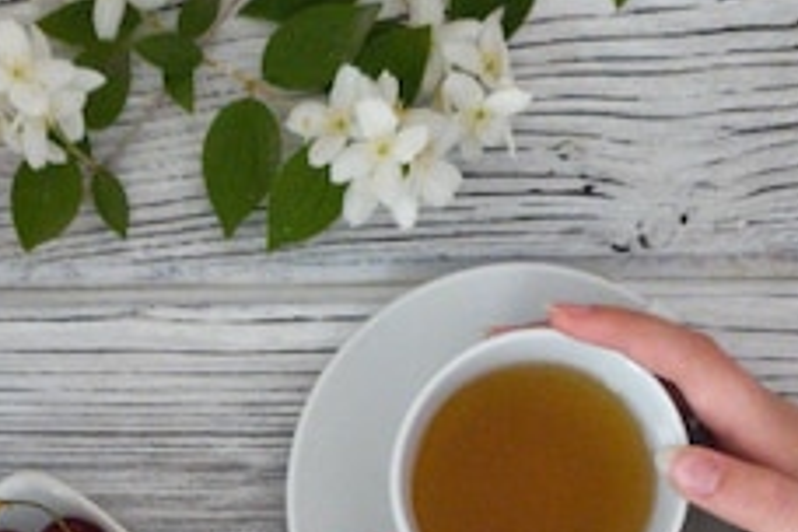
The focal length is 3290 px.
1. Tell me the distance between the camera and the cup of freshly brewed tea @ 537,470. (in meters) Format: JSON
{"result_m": 1.020}
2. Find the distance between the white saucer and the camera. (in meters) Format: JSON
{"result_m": 1.060}
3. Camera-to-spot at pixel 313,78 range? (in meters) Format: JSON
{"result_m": 1.047}
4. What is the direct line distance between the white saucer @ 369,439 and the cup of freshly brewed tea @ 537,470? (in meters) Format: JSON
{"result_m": 0.065}
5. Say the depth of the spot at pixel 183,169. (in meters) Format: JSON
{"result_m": 1.074}
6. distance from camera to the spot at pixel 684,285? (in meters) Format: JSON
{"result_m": 1.080}
